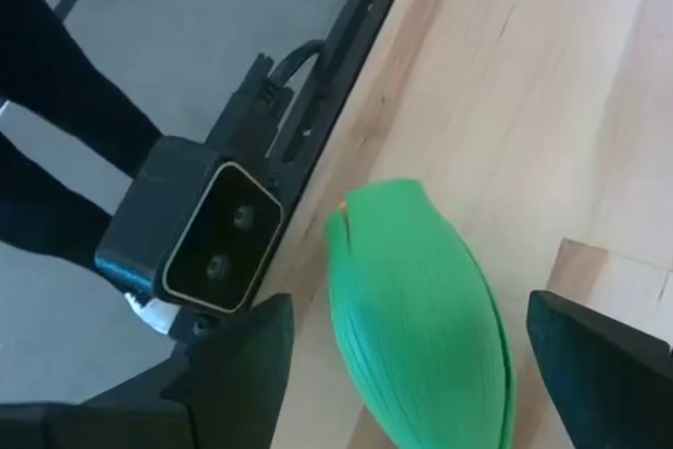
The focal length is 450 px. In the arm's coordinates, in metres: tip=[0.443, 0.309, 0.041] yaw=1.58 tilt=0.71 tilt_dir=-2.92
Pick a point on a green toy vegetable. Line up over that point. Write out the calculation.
Green toy vegetable: at (419, 331)
Going straight down, the gripper lands at: (414, 310)
Error right in the picture: about 0.001 m
Error up in the picture: about -0.005 m
Picture right, in the arm's axes = (cos(yaw), sin(yaw)) = (cos(1.58), sin(1.58)) = (-0.009, 1.000)
Picture up, in the arm's axes = (-sin(yaw), cos(yaw)) = (-1.000, -0.009)
Move = error right * picture right + error up * picture up = 0.001 * (-0.009, 1.000) + (-0.005) * (-1.000, -0.009) = (0.005, 0.001) m
New position = tip + move = (0.443, 0.309) + (0.005, 0.001) = (0.448, 0.310) m
Length of the move = sqrt(0.005^2 + 0.001^2) = 0.005 m
Lined up before moving (within 0.02 m)? 0.005 < 0.02, so yes
